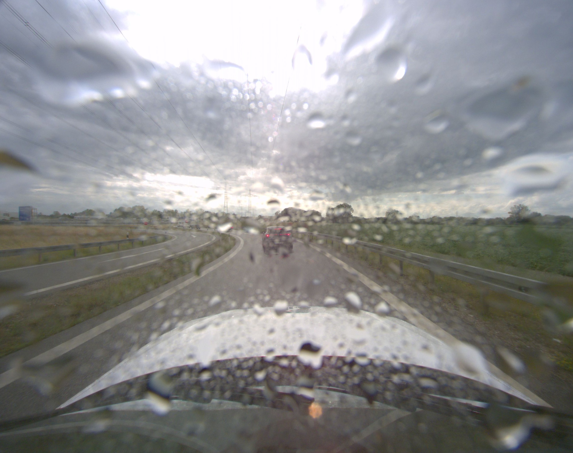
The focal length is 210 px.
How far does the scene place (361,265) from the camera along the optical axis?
296 inches

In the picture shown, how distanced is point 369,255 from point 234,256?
676 cm

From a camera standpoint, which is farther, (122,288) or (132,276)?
(132,276)

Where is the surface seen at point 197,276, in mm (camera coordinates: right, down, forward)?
(-3023, 1643, 6951)

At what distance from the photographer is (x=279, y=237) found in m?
12.0

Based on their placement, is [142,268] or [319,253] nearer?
[142,268]

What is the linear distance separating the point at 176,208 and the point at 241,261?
2041 inches

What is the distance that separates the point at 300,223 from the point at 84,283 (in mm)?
18196

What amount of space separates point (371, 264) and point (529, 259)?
1366 centimetres

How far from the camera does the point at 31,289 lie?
208 inches

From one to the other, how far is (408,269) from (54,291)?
9940 mm

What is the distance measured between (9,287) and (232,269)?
5784mm

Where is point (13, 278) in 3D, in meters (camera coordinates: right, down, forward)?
(-8.87, 1.69, 6.87)

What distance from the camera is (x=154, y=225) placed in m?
49.0

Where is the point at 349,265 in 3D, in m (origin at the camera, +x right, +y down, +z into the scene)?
(2.09, 1.40, 7.58)

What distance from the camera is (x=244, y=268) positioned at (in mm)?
7946

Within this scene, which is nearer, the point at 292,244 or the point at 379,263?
the point at 379,263

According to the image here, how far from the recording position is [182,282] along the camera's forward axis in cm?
625

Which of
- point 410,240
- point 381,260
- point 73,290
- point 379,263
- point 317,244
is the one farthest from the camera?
point 410,240

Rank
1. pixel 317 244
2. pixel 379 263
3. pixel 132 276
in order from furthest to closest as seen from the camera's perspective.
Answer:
pixel 317 244 > pixel 379 263 > pixel 132 276

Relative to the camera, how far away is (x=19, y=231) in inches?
1410

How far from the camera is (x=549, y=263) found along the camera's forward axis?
1268 cm

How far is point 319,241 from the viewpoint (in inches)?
692
